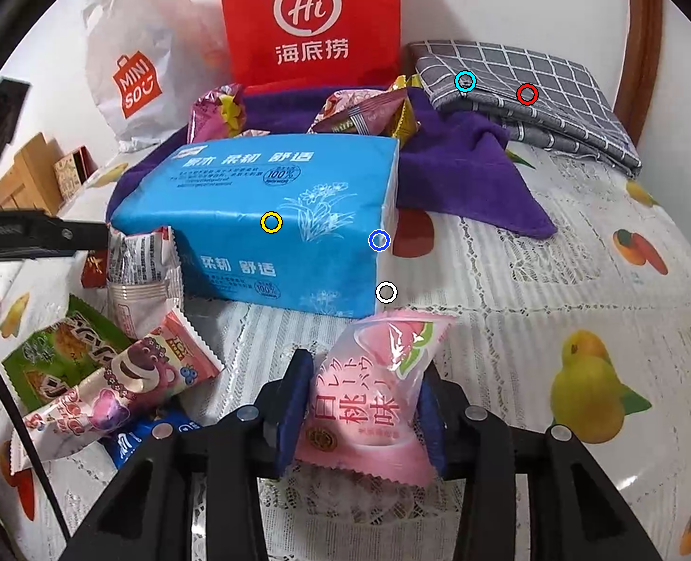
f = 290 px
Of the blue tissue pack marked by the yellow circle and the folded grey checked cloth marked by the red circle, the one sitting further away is the folded grey checked cloth.
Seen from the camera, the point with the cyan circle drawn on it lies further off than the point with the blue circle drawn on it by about 13.6 cm.
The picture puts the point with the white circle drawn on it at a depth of 15.0 cm.
